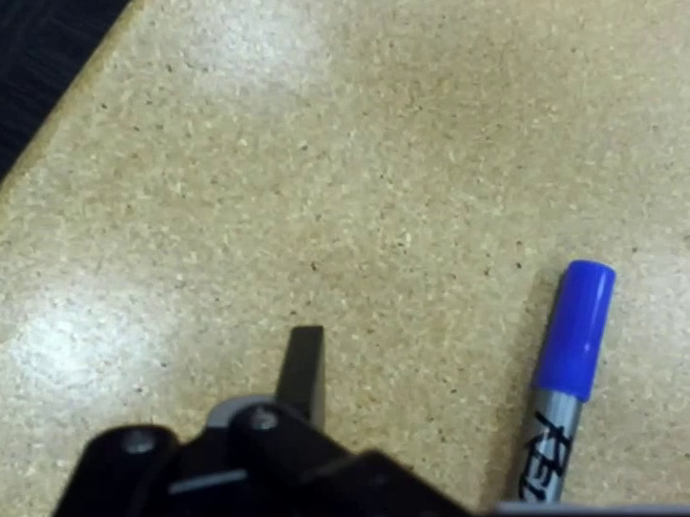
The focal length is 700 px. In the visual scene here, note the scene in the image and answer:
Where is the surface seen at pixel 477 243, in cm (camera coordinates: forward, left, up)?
(24.3, -4.7, 0.5)

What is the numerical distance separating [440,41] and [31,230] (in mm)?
153

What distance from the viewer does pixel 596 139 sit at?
0.261 meters

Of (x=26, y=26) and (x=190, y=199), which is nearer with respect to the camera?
(x=190, y=199)

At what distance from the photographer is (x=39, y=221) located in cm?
21.8

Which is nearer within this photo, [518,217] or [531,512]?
[531,512]

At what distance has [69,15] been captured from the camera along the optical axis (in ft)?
3.166

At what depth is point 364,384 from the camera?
226 millimetres

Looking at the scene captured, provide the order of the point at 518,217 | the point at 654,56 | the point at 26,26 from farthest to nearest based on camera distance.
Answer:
the point at 26,26
the point at 654,56
the point at 518,217

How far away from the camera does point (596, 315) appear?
0.228 m

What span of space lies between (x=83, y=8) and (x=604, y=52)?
2.860 ft

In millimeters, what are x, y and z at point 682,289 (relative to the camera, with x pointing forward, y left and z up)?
(254, -126, -12)

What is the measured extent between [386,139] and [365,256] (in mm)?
43

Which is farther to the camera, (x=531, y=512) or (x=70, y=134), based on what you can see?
(x=70, y=134)

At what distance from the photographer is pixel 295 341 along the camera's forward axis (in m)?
0.146

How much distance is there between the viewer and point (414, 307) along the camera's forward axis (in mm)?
234

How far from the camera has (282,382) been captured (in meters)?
0.130

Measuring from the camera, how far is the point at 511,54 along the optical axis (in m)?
0.261

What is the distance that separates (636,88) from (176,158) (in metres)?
0.176

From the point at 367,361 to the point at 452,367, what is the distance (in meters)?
0.029

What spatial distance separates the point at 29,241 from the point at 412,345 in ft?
0.402

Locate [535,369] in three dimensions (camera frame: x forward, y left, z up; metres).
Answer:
(0.231, -0.064, -0.037)

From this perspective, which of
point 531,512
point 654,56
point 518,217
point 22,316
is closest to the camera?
point 531,512
